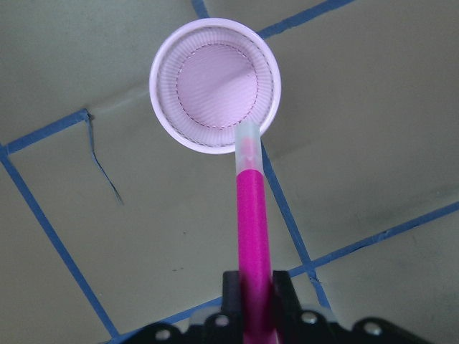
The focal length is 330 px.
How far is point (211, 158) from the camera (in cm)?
33.9
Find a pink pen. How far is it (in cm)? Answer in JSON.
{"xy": [252, 222], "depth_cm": 15.9}
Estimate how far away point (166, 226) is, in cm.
35.8
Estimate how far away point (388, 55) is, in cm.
31.9
